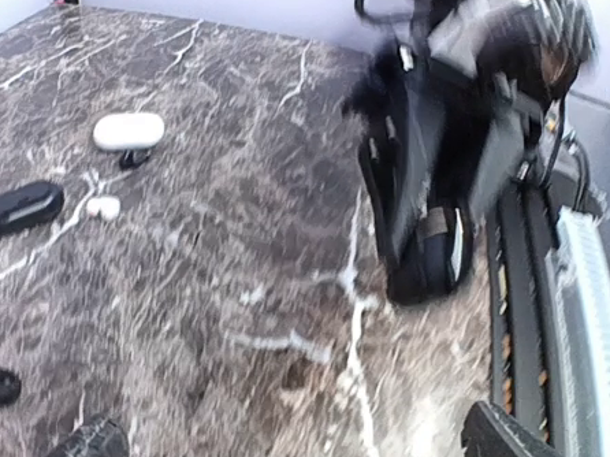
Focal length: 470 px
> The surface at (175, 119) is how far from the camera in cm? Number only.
45.5
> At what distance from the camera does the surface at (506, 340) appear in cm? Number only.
32.0
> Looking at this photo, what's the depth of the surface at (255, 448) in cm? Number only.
24.3
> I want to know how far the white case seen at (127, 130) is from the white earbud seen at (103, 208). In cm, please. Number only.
9.1
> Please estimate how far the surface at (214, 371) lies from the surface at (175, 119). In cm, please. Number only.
27.8
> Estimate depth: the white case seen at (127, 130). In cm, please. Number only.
39.7
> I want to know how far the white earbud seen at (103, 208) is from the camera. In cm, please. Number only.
34.3
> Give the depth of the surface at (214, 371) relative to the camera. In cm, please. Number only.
27.4
